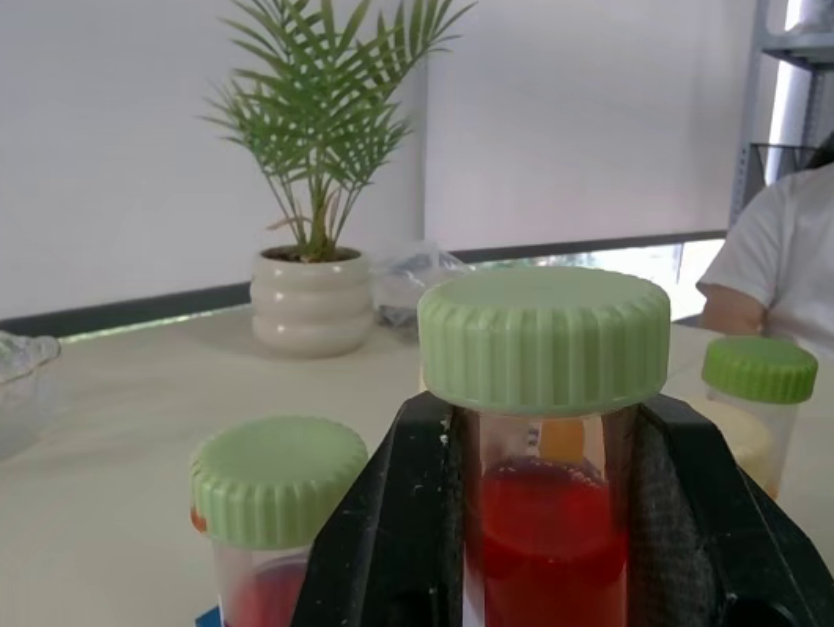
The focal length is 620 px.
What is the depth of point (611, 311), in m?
0.07
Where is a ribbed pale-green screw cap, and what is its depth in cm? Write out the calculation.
Location: (553, 342)
Edges: (420, 341), (667, 341)
Size in the image = 667 - 420 = 247 px
Physical size ≈ 3.0 cm
Distance from the camera = focal length * physical size / size in the image = 620 * 3.0 / 247 = 7.5 cm
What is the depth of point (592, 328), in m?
0.07
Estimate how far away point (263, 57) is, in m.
0.42
